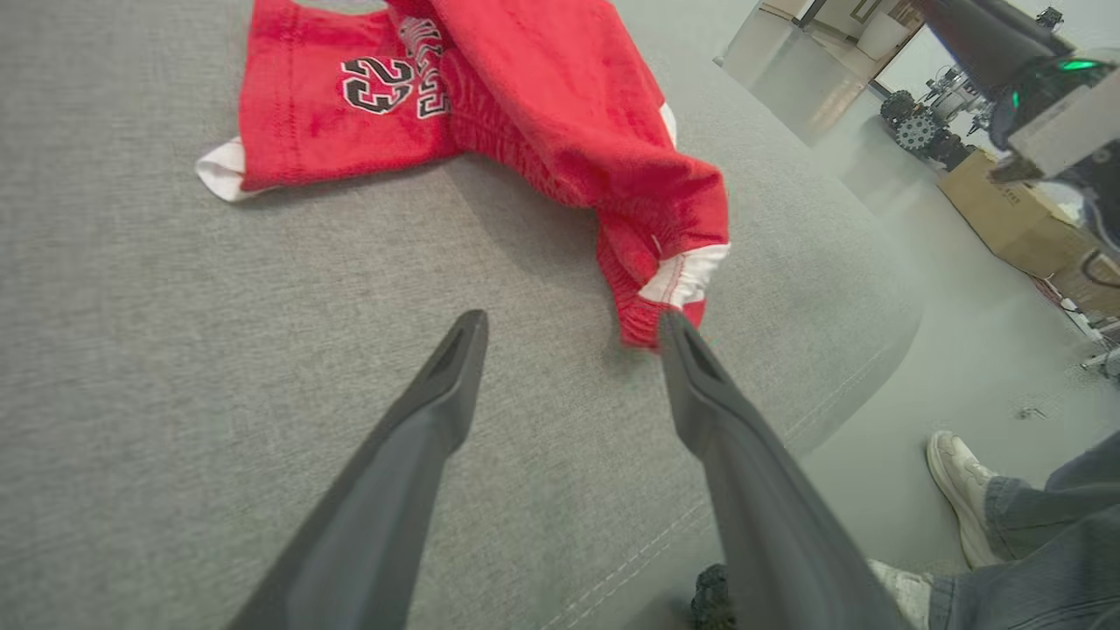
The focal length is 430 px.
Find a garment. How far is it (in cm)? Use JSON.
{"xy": [511, 80], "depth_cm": 15.2}
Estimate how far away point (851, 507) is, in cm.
63.3
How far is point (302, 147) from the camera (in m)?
0.150
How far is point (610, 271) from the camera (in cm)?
19.9
